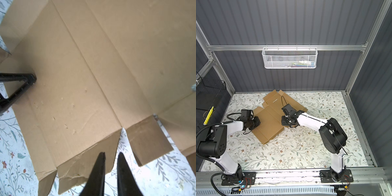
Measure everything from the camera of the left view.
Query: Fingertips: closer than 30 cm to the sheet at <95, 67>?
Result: yes
